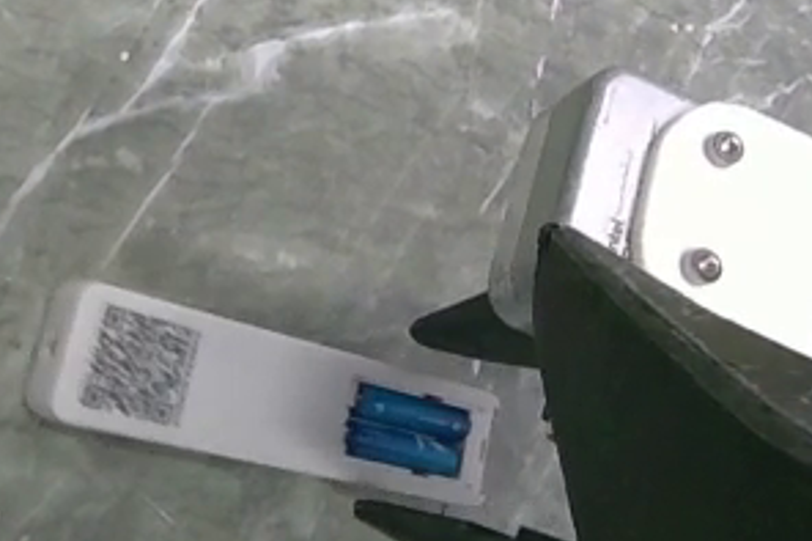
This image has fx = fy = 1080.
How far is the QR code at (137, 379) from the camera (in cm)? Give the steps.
Actual size ≈ 2.5 cm
Edge pixels: (127, 415), (155, 318)
Size in pixels = √((155 − 127)² + (415 − 318)²) = 101 px
Depth = focal length × actual size / size in pixels = 1080 × 2.5 / 101 = 26.7 cm
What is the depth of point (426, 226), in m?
0.360
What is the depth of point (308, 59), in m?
0.341
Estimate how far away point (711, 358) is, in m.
0.096
